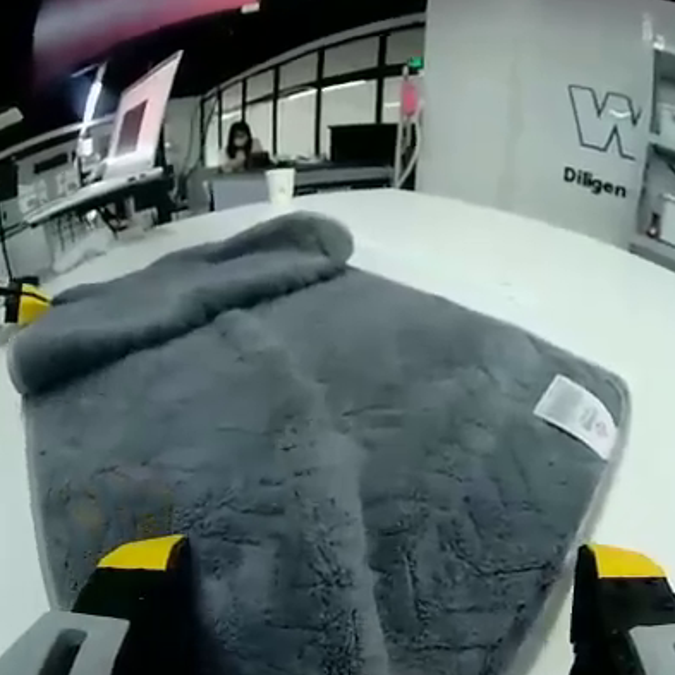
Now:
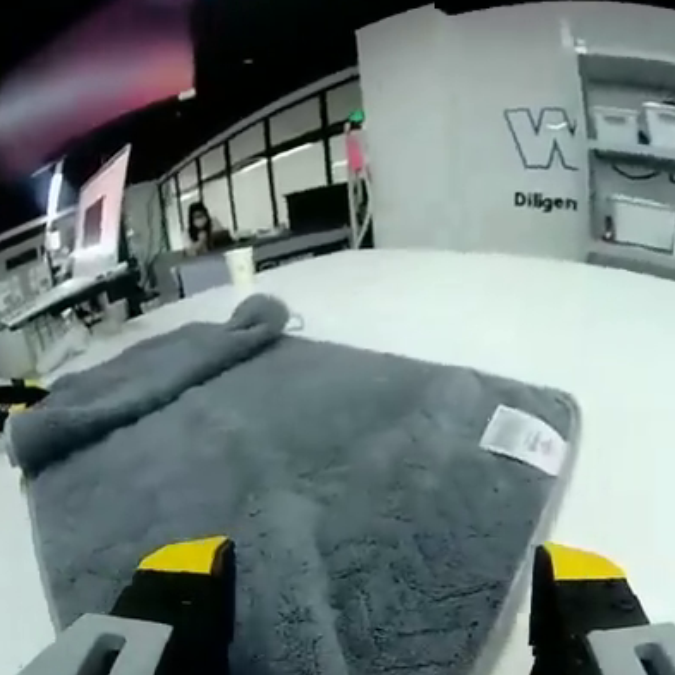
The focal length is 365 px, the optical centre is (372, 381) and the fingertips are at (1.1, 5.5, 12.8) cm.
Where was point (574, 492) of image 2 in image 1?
[621, 479]
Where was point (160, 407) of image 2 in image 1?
[189, 331]
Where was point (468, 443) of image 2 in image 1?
[524, 409]
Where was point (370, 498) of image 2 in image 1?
[421, 450]
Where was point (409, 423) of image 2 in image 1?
[466, 375]
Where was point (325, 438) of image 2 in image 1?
[377, 376]
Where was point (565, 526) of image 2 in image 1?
[612, 514]
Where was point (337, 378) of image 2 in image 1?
[392, 314]
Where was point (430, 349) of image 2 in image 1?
[482, 303]
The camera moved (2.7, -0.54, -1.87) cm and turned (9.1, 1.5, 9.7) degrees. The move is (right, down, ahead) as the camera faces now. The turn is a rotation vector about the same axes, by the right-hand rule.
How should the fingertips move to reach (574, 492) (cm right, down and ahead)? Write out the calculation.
Match in image 1: (621, 479)
Lens distortion: too large to triangulate
Estimated depth ≈ 16.8 cm
Right of the camera ≈ 10.9 cm
Down from the camera ≈ 5.9 cm
From the fingertips = (right, down, depth) - fingertips = (10.9, 5.9, 16.8) - (1.1, 5.5, 12.8) = (9.8, 0.4, 4.0) cm
Would the fingertips close on that exact spot? no
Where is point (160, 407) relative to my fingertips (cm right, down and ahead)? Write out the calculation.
Match in image 1: (189, 331)
Lens distortion: too large to triangulate
Estimated depth ≈ 29.0 cm
Right of the camera ≈ -19.1 cm
Down from the camera ≈ 2.4 cm
From the fingertips = (right, down, depth) - fingertips = (-19.1, 2.4, 29.0) - (1.1, 5.5, 12.8) = (-20.2, -3.1, 16.2) cm
Would the fingertips close on that exact spot? no
